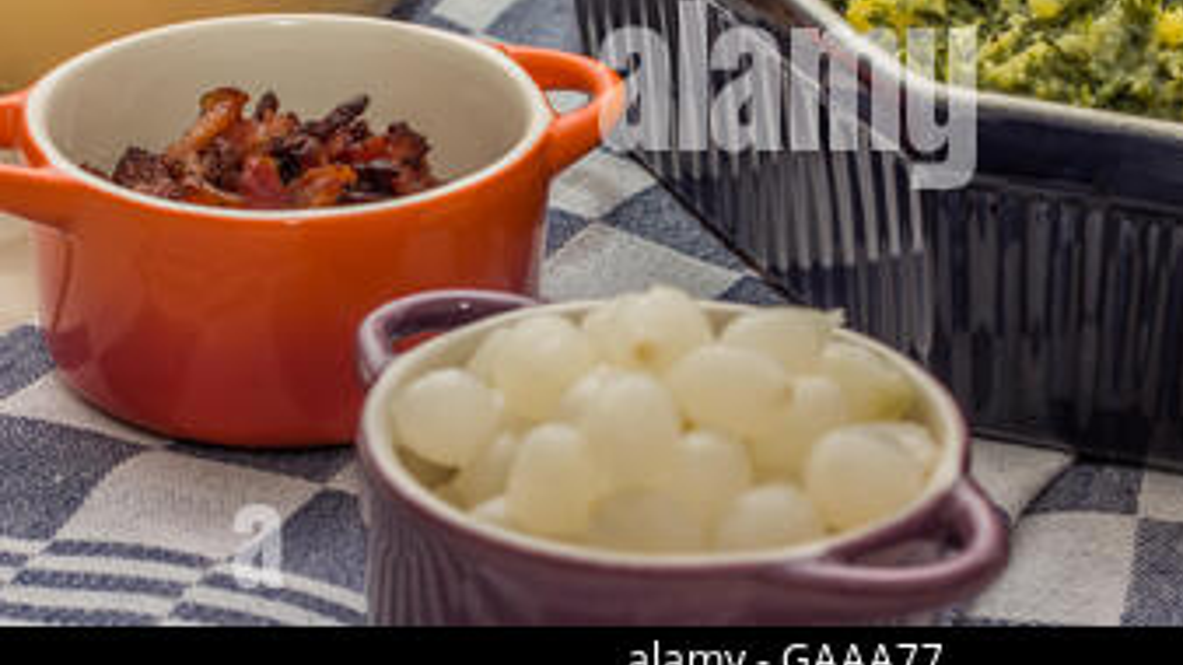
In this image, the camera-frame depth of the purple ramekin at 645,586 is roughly 627 mm.
